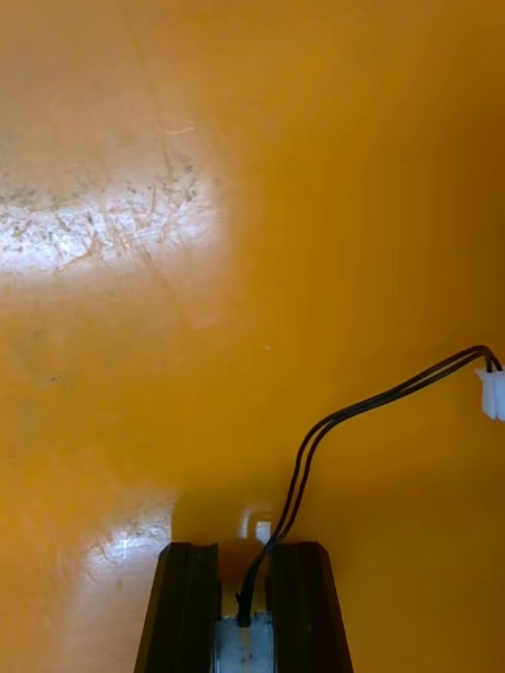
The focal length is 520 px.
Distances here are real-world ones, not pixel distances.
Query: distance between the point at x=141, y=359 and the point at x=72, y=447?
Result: 23 mm
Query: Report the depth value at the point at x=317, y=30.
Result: 77 mm
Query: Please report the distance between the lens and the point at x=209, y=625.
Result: 83 mm
